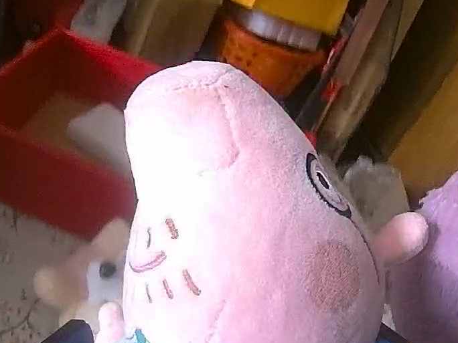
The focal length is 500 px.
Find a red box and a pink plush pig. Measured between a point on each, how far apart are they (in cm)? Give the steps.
Red box: pixel (53, 184), depth ≈ 34.3 cm
Pink plush pig: pixel (254, 283), depth ≈ 10.9 cm
Offset across the image ≈ 13.6 cm
Depth offset = 34.3 − 10.9 = 23.4 cm
Total distance = √(offset across the image² + depth offset²) = √(13.6² + 23.4²) = 27.1 cm
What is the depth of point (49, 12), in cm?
71.4
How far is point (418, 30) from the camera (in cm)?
96.5
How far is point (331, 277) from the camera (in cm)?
11.2
